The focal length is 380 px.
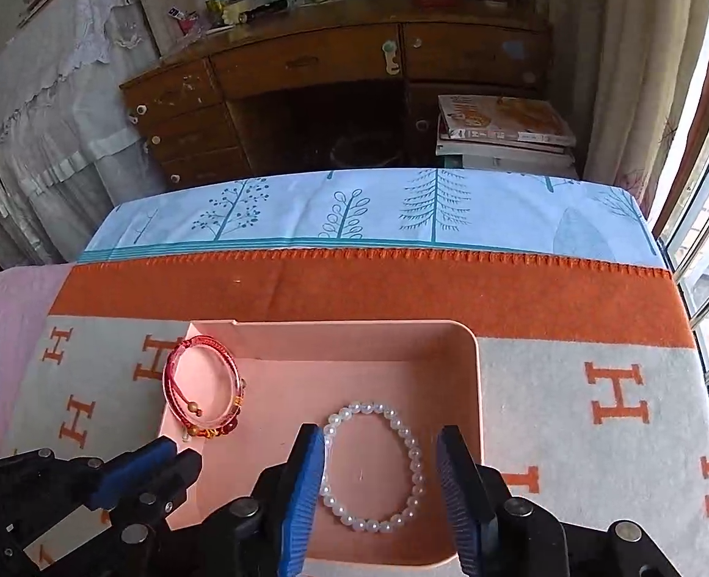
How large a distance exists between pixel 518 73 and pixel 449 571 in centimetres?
96.6

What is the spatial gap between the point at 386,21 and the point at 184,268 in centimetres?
74.9

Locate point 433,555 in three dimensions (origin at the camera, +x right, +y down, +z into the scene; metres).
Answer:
(0.041, 0.142, 0.161)

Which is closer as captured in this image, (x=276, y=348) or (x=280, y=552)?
(x=280, y=552)

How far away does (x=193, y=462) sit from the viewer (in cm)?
15.6

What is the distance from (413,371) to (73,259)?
1704mm

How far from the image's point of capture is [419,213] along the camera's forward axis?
330mm

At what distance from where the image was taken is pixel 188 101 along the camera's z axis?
93.4 cm

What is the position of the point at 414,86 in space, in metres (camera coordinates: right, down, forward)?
(0.140, -0.512, 0.837)

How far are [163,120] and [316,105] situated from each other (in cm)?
48.1

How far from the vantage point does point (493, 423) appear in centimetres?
20.4

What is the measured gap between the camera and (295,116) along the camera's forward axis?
3.730 feet

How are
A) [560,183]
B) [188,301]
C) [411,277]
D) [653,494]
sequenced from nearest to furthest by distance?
1. [653,494]
2. [411,277]
3. [188,301]
4. [560,183]

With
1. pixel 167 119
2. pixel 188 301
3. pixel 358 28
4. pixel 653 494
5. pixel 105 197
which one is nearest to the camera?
pixel 653 494

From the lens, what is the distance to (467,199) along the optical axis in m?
0.335

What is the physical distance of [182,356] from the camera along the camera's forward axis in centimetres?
21.1

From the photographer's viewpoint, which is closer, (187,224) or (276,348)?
(276,348)

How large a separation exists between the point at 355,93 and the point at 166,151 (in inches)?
25.05

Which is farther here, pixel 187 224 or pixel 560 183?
pixel 187 224

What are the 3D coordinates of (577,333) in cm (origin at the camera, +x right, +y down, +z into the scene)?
(15.7, 2.7, 23.1)

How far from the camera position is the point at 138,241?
392 millimetres

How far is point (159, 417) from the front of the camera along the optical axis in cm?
24.4

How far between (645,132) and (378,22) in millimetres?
630
